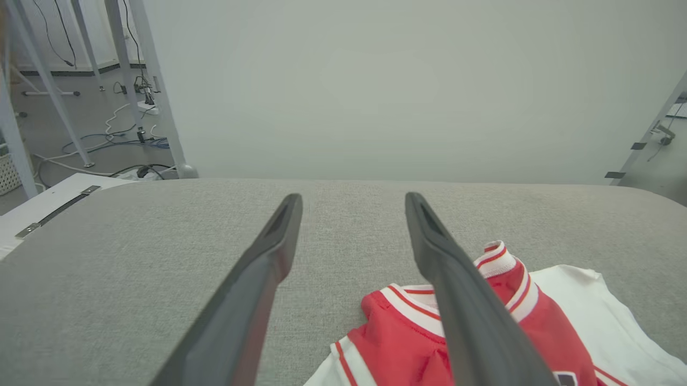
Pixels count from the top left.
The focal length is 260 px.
[request] What's the depth of the point at [248, 81] in this frame?
[reply] 21.3 inches
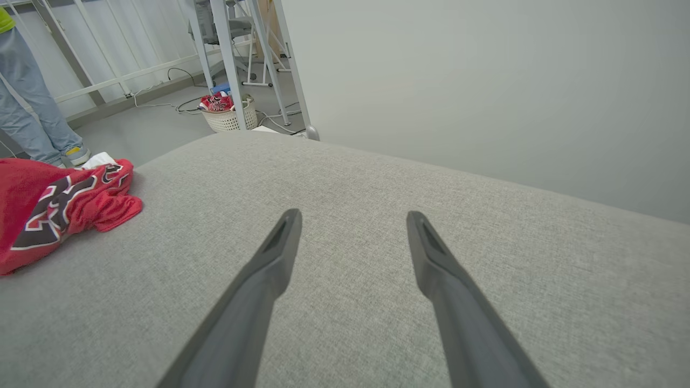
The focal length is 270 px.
[request] What's the depth of the point at [192, 313] in this frame?
[reply] 7.1 inches
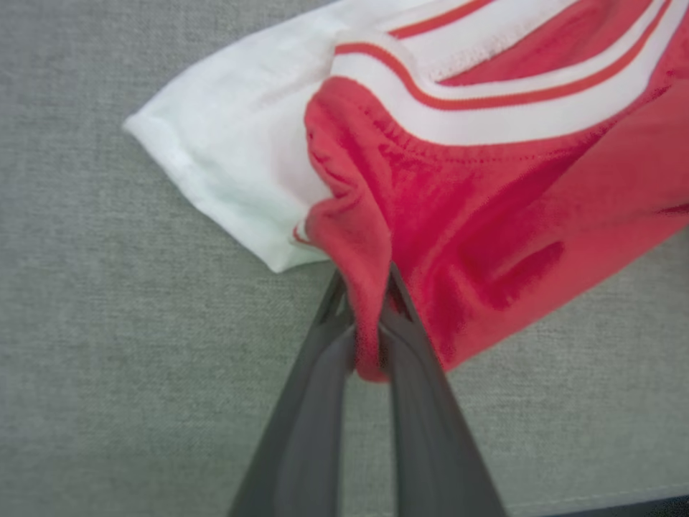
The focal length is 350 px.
[request] What's the depth of the point at [678, 77] in this frame?
[reply] 4.5 inches
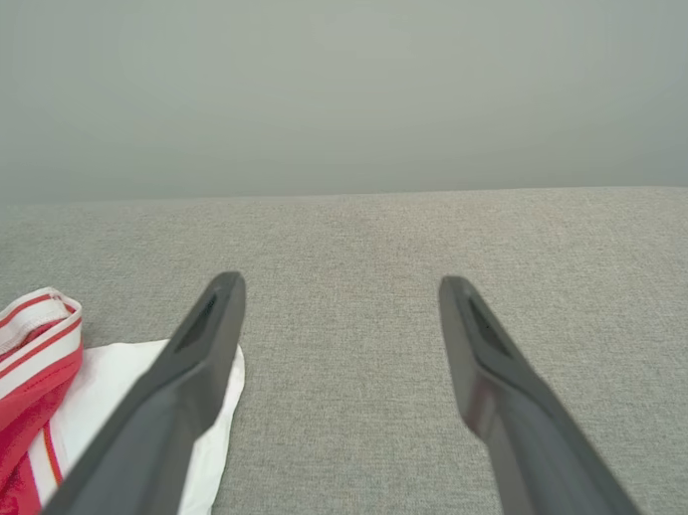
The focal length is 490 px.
[request] What's the depth of the point at [520, 87] in this frame?
[reply] 23.0 inches
